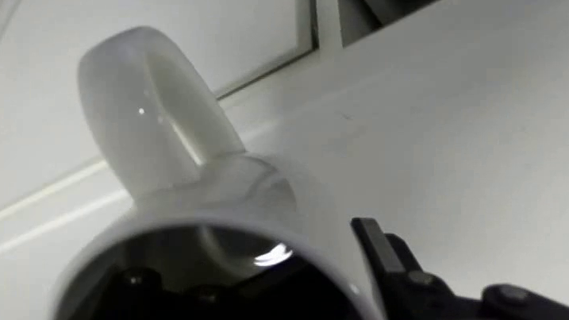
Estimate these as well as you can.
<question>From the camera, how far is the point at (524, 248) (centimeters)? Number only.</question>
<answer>47.5</answer>
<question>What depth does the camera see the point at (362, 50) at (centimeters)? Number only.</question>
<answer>32.1</answer>
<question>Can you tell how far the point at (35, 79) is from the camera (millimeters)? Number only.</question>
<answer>640</answer>
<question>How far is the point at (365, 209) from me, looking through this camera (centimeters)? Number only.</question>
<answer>42.0</answer>
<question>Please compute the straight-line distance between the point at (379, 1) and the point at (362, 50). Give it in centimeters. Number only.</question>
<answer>12.1</answer>
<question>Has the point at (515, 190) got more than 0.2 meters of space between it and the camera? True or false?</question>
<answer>True</answer>
